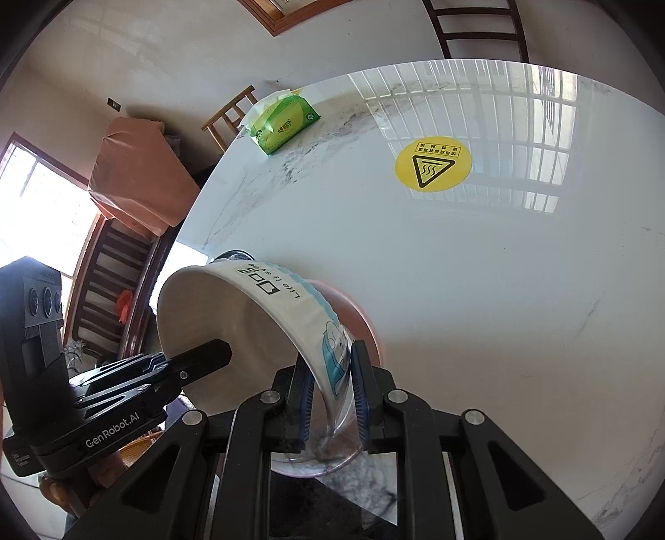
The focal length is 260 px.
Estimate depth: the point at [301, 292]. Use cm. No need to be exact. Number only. 10
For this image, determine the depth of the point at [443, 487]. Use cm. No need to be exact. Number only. 4
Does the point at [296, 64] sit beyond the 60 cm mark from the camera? Yes.
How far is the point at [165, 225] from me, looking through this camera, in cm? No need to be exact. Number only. 185
